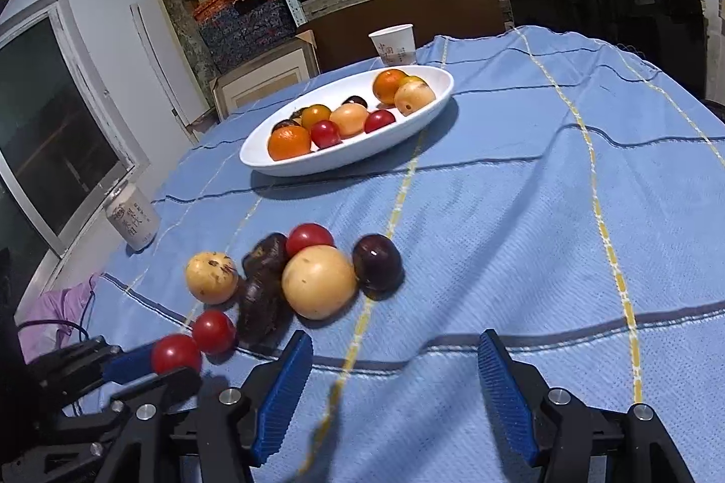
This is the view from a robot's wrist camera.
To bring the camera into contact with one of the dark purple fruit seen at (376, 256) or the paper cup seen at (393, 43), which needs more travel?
The paper cup

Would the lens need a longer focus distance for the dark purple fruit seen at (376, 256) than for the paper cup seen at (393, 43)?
No

